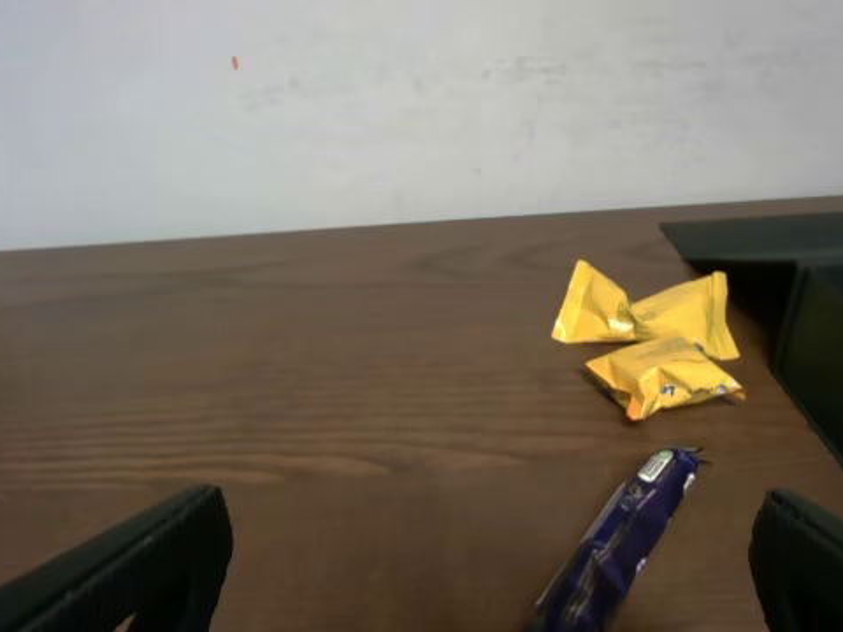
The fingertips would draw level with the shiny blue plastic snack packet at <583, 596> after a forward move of 8.5 centimeters.
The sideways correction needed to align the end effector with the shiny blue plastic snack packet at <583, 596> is 4.0 centimeters to the right.
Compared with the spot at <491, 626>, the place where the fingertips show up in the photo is higher.
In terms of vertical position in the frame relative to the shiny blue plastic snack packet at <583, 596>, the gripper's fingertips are further up.
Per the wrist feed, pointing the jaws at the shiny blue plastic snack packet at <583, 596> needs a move down.
